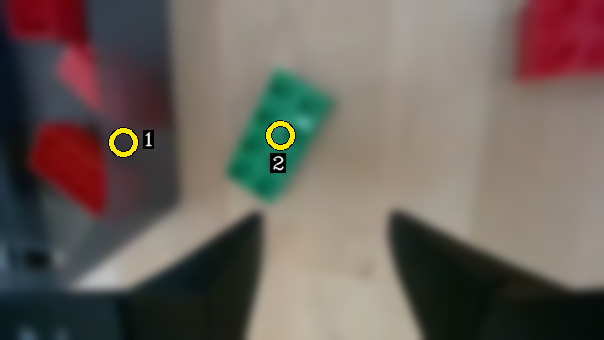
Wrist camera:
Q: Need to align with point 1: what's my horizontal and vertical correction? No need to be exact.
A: 10 cm to the left, 2 cm up
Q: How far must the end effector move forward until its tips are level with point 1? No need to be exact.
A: around 4 cm
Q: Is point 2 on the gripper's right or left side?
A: left
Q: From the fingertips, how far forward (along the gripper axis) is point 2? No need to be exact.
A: around 5 cm
